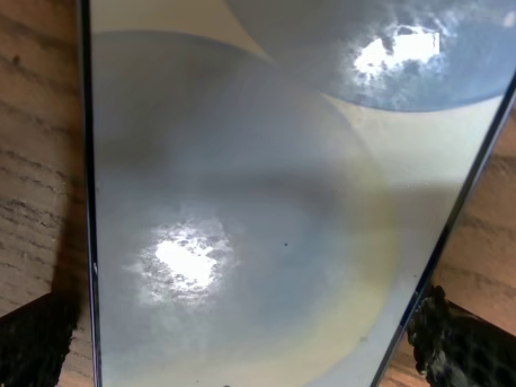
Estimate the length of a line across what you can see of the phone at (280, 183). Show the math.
Real size ≈ 8.4 cm
Edges: (88, 183), (472, 183)
Size in the image = 472 − 88 = 384 px
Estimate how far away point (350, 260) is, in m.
0.089
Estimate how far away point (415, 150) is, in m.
0.077
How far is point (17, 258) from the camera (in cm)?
8.9
